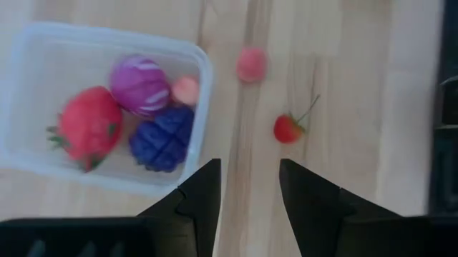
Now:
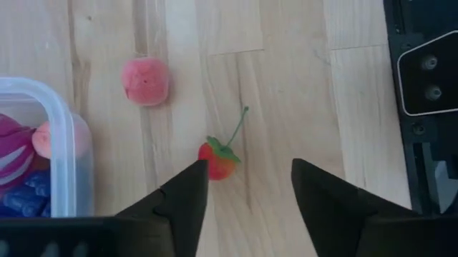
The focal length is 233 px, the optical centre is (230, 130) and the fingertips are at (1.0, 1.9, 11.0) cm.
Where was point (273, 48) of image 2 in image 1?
[346, 58]
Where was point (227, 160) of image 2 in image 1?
[298, 128]
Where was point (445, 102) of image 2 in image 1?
out of view
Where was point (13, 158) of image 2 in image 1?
[163, 95]
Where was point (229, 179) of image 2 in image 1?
[294, 145]
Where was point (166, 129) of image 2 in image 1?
[254, 100]
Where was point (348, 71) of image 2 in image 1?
[399, 88]
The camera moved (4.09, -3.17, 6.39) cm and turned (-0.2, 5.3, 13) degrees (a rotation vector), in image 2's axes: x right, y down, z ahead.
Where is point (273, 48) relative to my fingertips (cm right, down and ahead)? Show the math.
Same point in image 1: (346, 58)
Lens distortion: small
Without the rotation = (346, 58) rotated by (0.2, -5.3, -13) degrees = (302, 39)
Parallax in x = 302 − 273 = 29 px
Pixels from centre = 302 − 230 = 72 px
Depth = (focal length × move right − pixels from centre × move ahead) ÷ parallax = (233 × 4.09 − 72 × 6.39) ÷ 29 = (952.97 − 460.08) ÷ 29 = 492.89 ÷ 29 = 17.0 cm
Right of the camera = (x − centre x) × depth ÷ focal length = (273 − 230) × 17.0 ÷ 233 = 3.1 cm
Down from the camera = (y − centre y) × depth ÷ focal length = (48 − 130) × 17.0 ÷ 233 = -6.0 cm
From the fingertips = (right, down, depth) − fingertips = (3.1, -6.0, 17.0) − (1.0, 1.9, 11.0) = (2.1, -7.9, 6.0) cm
Between the fingers? no
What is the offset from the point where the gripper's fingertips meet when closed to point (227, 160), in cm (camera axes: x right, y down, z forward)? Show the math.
Same point in image 1: (298, 128)
Lens distortion: small
Without the rotation = (298, 128) rotated by (0.2, -5.3, -13) degrees = (273, 115)
Parallax in x = 273 − 227 = 46 px
Pixels from centre = 273 − 230 = 43 px
Depth = (focal length × move right − pixels from centre × move ahead) ÷ parallax = (233 × 4.09 − 43 × 6.39) ÷ 46 = (952.97 − 274.77) ÷ 46 = 678.2 ÷ 46 = 14.7 cm
Right of the camera = (x − centre x) × depth ÷ focal length = (227 − 230) × 14.7 ÷ 233 = -0.2 cm
Down from the camera = (y − centre y) × depth ÷ focal length = (160 − 130) × 14.7 ÷ 233 = 1.9 cm
From the fingertips = (right, down, depth) − fingertips = (-0.2, 1.9, 14.7) − (1.0, 1.9, 11.0) = (-1.2, 0.0, 3.7) cm
Between the fingers? no
